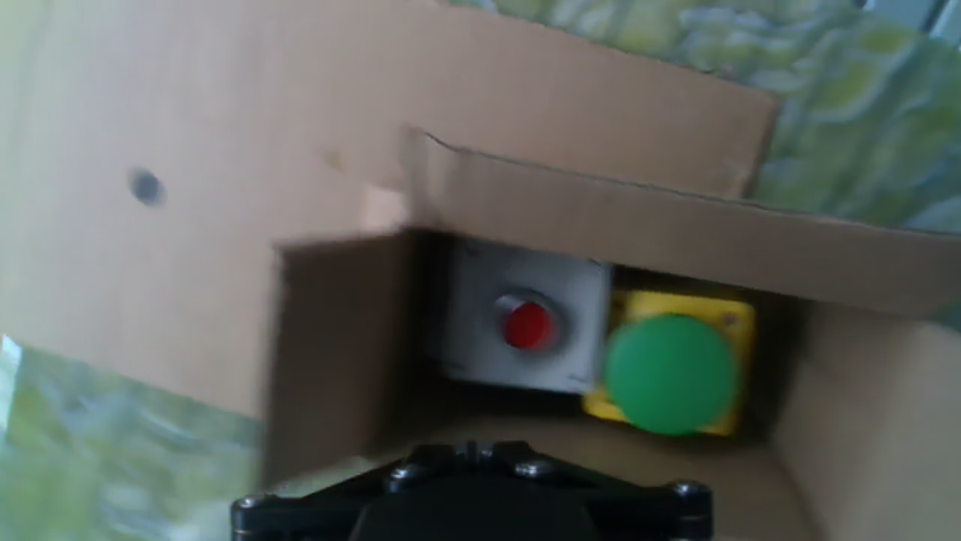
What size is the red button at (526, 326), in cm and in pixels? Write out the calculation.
Real span ≈ 2.2 cm
Endpoints: (503, 326), (553, 326)
Apparent span = 553 - 503 = 50 px
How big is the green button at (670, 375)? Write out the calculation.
Real span ≈ 5.8 cm
Endpoints: (605, 375), (736, 375)
Apparent span = 736 - 605 = 131 px
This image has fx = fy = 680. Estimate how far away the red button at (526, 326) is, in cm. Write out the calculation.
Distance from the camera = focal length × real span / apparent span = 680 × 2.2 / 50 = 29.9 cm
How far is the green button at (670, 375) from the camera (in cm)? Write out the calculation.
Distance from the camera = focal length × real span / apparent span = 680 × 5.8 / 131 = 30.1 cm
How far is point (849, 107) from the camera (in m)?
0.365
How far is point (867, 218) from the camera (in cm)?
37.7
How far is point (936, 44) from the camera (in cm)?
35.5
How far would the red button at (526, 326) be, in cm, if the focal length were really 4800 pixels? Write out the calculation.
Distance from the camera = focal length × real span / apparent span = 4800 × 2.2 / 50 = 211.2 cm
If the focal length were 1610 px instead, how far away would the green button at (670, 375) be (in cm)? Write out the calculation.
Distance from the camera = focal length × real span / apparent span = 1610 × 5.8 / 131 = 71.3 cm
